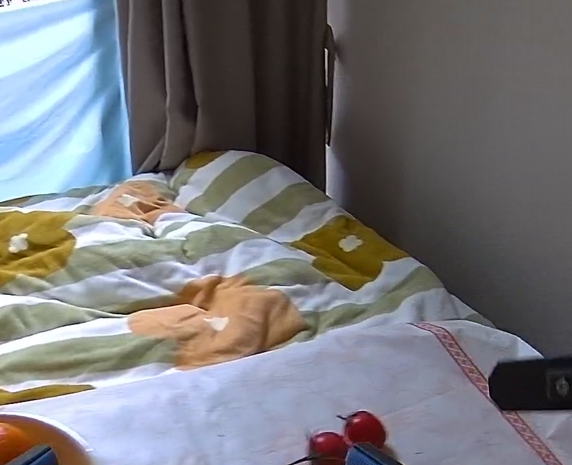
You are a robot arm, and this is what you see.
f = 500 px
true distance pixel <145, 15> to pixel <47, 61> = 14.7 inches
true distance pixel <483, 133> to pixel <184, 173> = 30.4 inches
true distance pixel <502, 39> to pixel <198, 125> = 31.2 inches
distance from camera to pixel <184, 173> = 52.6 inches
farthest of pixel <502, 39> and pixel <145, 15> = pixel <145, 15>
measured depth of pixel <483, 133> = 41.2 inches
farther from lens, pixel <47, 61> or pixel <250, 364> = pixel <47, 61>
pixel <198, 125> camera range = 51.5 inches
